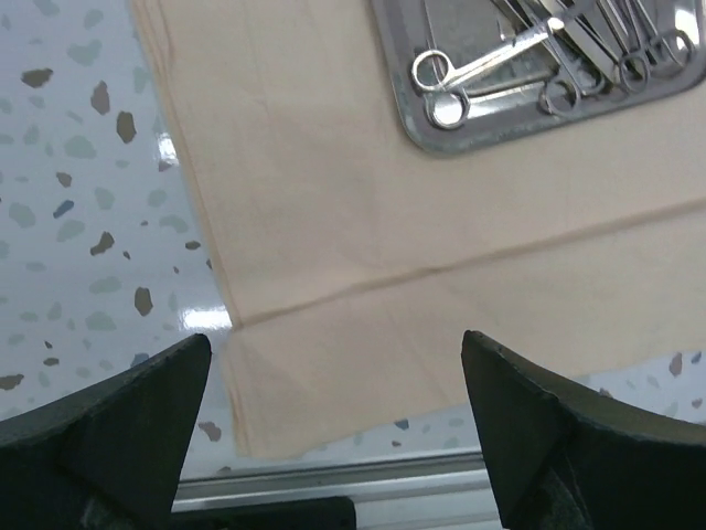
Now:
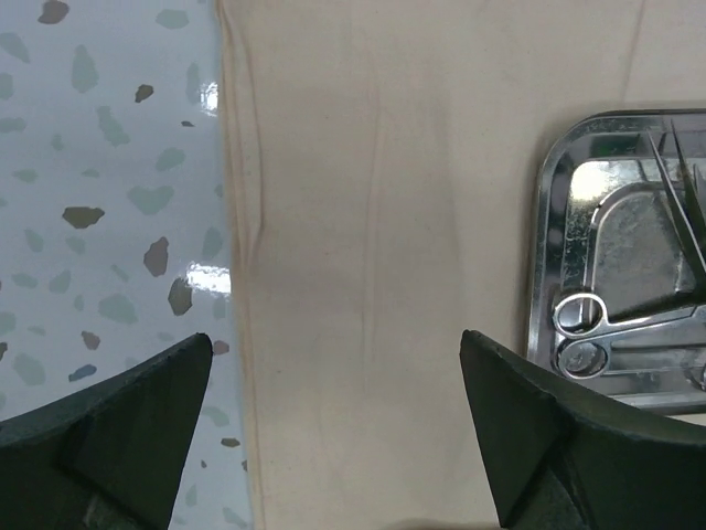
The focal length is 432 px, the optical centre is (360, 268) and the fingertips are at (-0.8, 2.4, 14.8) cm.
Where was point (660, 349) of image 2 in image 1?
[509, 89]
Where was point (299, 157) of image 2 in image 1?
out of view
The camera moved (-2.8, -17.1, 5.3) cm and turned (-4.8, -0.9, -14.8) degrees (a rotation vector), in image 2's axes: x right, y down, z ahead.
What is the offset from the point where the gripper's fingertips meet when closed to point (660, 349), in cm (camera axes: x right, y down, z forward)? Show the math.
In image 1: (509, 89)
Lens distortion: small
Without the rotation = (509, 89) rotated by (4.8, 0.9, 14.8) degrees = (569, 92)
Parallax in y = 92 − 349 = -257 px
Pixels from centre = 92 − 268 = -176 px
Depth = (focal length × move down − pixels from centre × move ahead) / parallax = (432 × (-17.1) − (-176) × 5.3) / (-257) = (-7387.2 − (-932.8)) / (-257) = -6454.4 / (-257) = 25.1 cm
Right of the camera ≈ 17.7 cm
Down from the camera ≈ 4.8 cm
Offset = (right, down, depth) − fingertips = (17.7, 4.8, 25.1) − (-0.8, 2.4, 14.8) = (18.5, 2.4, 10.3) cm
Between the fingers? no
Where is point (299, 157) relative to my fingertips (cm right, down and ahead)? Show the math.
In image 1: out of view, so can't triangulate
Depth by eye ≈ 21.0 cm
Right of the camera = (x − centre x) × depth / focal length = (299 − 360) × 21.0 / 432 = -3.0 cm
Down from the camera = (y − centre y) × depth / focal length = (157 − 268) × 21.0 / 432 = -5.4 cm
Offset = (right, down, depth) − fingertips = (-3.0, -5.4, 21.0) − (-0.8, 2.4, 14.8) = (-2.2, -7.8, 6.2) cm
Between the fingers? no
